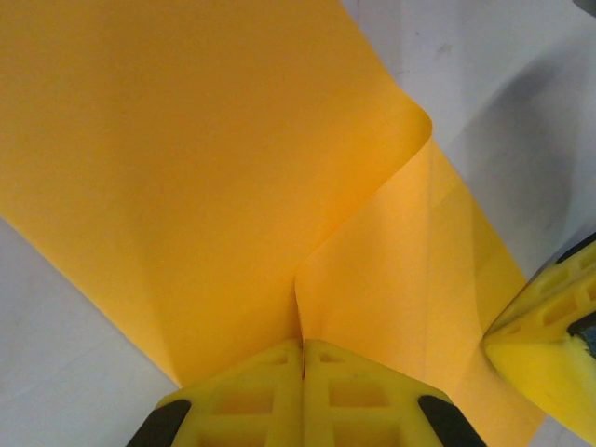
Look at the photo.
The distance between the lens and the paper seen at <186, 168> is 3.5 inches.
The distance between the lens and the spot at <176, 413> is 2.4 inches.
The distance between the lens and the spot at <528, 219> is 5.1 inches.
